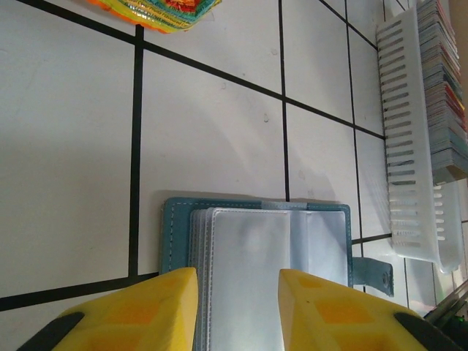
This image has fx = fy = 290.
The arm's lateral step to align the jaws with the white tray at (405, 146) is 16.5 cm to the right.
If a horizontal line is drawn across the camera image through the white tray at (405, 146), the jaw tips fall below it.
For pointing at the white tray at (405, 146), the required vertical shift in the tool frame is down.
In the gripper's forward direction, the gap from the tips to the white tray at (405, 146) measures 19.4 cm.
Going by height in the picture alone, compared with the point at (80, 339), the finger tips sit higher.
